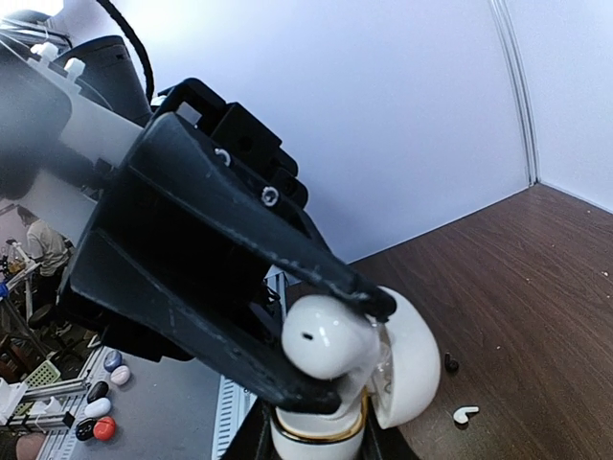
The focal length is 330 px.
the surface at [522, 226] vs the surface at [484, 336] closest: surface at [484, 336]
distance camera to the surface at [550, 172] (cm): 67.3
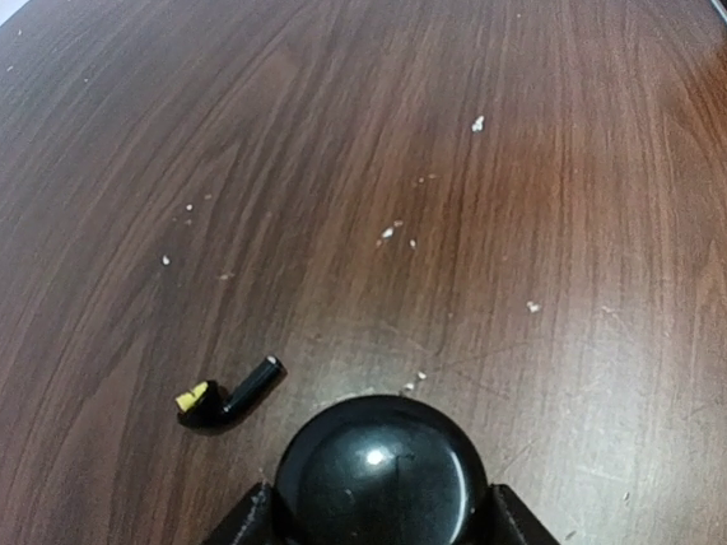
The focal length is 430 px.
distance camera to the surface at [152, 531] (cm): 9.5
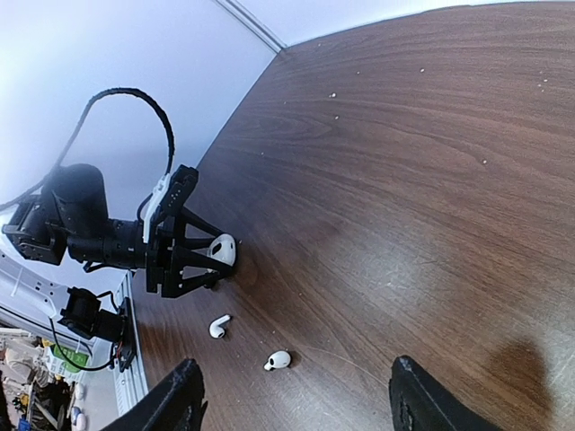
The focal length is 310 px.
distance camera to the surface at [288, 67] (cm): 58.7
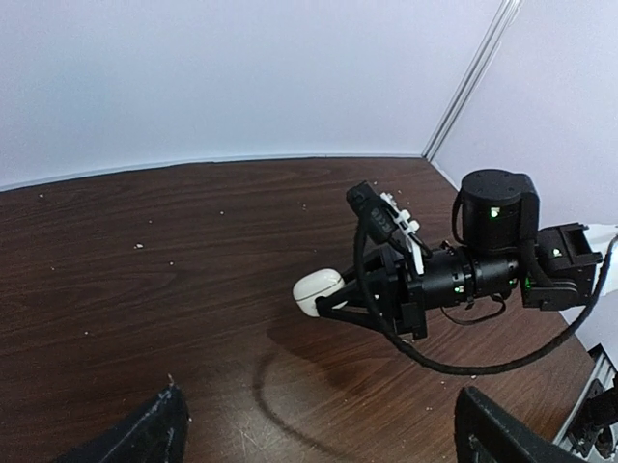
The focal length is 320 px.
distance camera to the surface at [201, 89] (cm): 47.4
